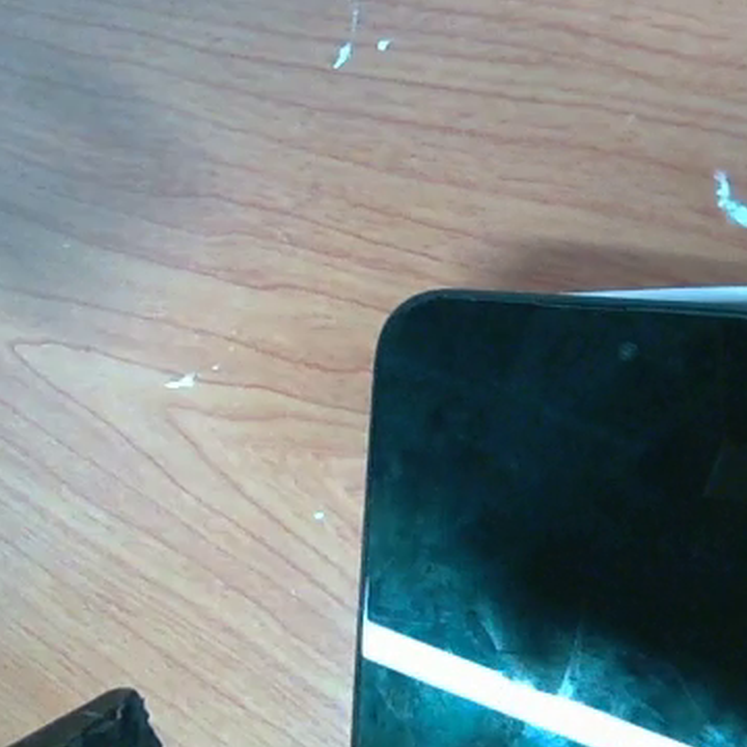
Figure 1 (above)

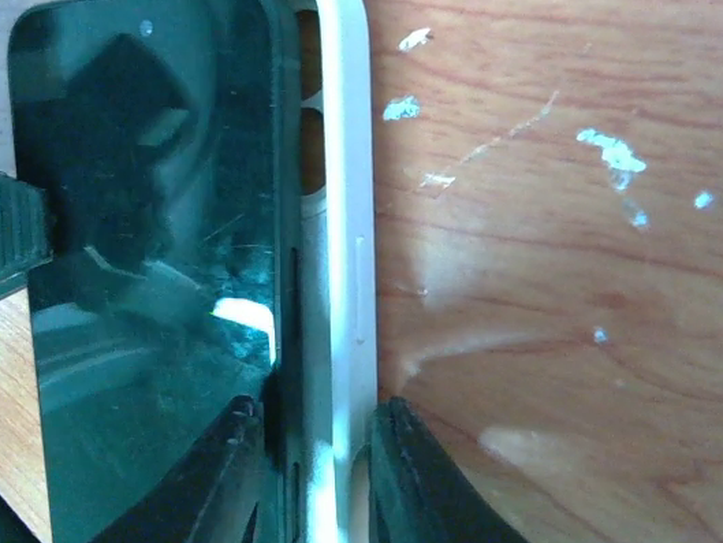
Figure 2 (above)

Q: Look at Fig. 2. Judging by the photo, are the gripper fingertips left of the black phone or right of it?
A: right
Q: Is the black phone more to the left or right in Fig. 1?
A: right
